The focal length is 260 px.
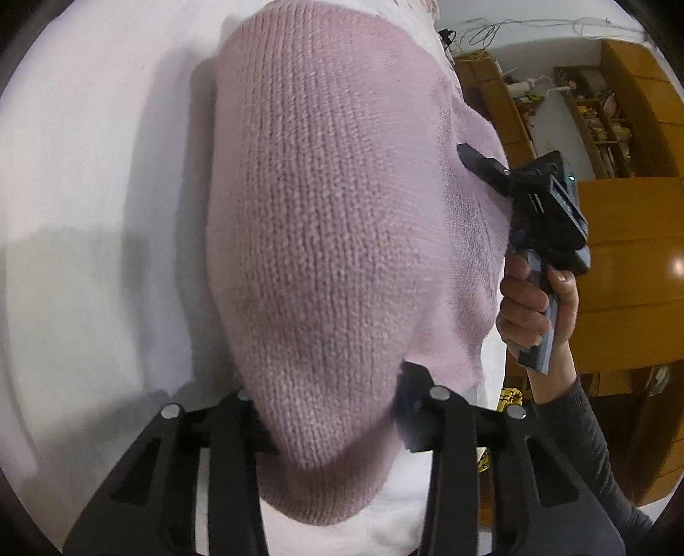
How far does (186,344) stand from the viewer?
0.077 m

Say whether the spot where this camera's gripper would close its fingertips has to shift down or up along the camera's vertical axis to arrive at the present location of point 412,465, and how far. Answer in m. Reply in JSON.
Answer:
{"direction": "down", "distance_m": 0.118}

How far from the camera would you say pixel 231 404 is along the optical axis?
0.072 m

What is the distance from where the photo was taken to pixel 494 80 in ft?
3.610

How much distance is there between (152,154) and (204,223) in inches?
1.45

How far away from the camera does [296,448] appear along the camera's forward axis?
72mm

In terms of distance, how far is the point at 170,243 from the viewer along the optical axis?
7.7cm

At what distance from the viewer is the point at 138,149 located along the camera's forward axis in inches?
2.61

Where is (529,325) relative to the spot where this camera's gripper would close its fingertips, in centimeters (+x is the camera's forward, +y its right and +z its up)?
(5.1, 16.1, -0.4)

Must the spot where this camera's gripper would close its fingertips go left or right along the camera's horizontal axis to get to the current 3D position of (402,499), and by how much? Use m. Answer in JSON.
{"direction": "right", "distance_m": 0.051}

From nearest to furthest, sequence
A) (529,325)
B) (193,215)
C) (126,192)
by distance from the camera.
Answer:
(126,192)
(193,215)
(529,325)

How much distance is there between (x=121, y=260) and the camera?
6.2 cm

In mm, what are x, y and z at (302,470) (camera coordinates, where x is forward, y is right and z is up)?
(74, -14, -67)

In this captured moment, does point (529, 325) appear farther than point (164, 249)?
Yes

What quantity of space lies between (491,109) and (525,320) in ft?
5.485

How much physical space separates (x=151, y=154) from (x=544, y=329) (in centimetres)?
28.2

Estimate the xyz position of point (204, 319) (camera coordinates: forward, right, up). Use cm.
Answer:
(8.5, -5.0, -1.4)

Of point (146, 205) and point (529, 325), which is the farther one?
point (529, 325)

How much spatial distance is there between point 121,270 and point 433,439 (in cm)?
11.4

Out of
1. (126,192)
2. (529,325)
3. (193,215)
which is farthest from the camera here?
(529,325)

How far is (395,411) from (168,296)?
0.089 metres

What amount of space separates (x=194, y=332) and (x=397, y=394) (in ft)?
0.247

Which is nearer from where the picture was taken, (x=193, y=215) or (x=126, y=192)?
(x=126, y=192)

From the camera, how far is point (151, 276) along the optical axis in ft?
0.232

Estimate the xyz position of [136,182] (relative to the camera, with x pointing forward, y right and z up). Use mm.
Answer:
(67, -74, 35)

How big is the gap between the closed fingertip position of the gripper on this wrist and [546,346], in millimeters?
194

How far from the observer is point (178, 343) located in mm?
75
